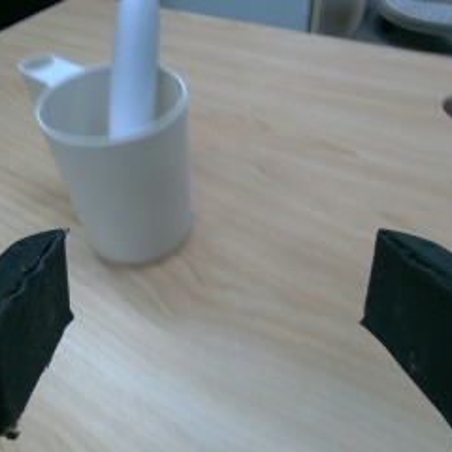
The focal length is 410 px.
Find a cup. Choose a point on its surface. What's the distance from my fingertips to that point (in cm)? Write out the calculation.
Where the fingertips would meet: pixel (214, 249), depth ≈ 11.2 cm
Cup: pixel (125, 174), depth ≈ 20.6 cm
Ahead = object depth − fingertip depth = 20.6 − 11.2 = 9.4 cm
Right of the fingertips ≈ -3.7 cm
Down from the fingertips ≈ -3.2 cm
Total distance = √(ahead² + right² + down²) = √(9.4² + (-3.7)² + (-3.2)²) = 10.6 cm
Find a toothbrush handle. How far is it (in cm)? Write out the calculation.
Position in the image: (132, 61)
Edges: (112, 69), (157, 70)
Apparent size = √((157 − 112)² + (70 − 69)²) = 45 px
Actual size ≈ 2.3 cm
Depth = focal length × actual size ÷ apparent size = 410 × 2.3 ÷ 45 = 21.0 cm
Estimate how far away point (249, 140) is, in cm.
33.2
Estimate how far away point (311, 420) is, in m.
0.18
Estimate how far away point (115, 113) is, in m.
0.21
